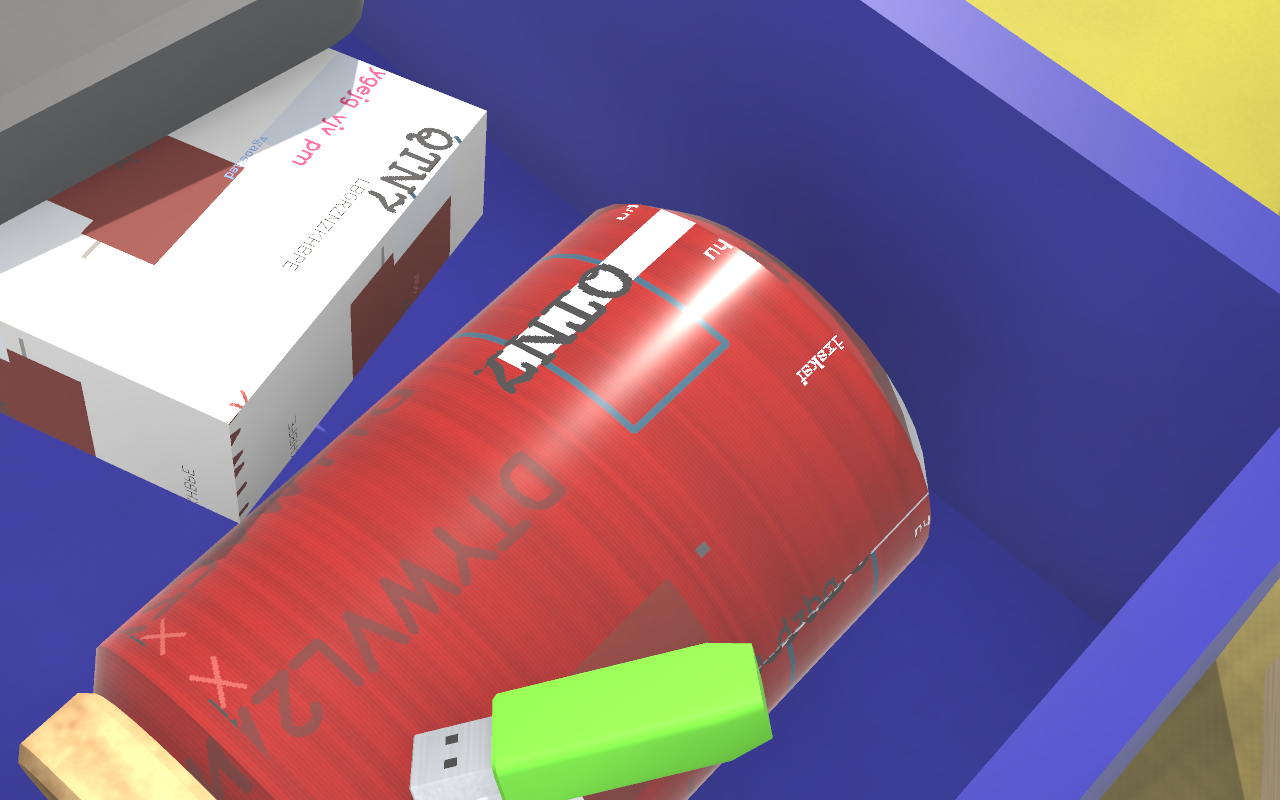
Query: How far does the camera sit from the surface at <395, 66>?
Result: The surface at <395, 66> has a depth from the camera of 43.0 cm.
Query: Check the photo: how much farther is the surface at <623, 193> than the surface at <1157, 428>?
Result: Taking the surface at <1157, 428> as the reference, the surface at <623, 193> is farther away by 8.0 cm.
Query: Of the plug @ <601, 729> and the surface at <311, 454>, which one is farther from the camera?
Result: Looking at the surface at <311, 454> and the plug @ <601, 729>, the one further back is the surface at <311, 454>.
